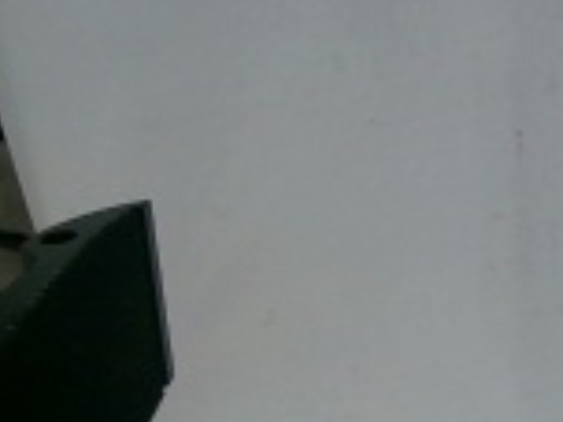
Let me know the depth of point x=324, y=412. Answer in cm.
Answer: The camera is separated from point x=324, y=412 by 45.1 cm.
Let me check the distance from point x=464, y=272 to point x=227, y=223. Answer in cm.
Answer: Going straight from point x=464, y=272 to point x=227, y=223 covers 12.2 cm.
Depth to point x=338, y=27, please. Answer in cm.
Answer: Looking through the camera, point x=338, y=27 is about 36.9 cm away.
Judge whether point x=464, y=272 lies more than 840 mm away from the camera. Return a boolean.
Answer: false
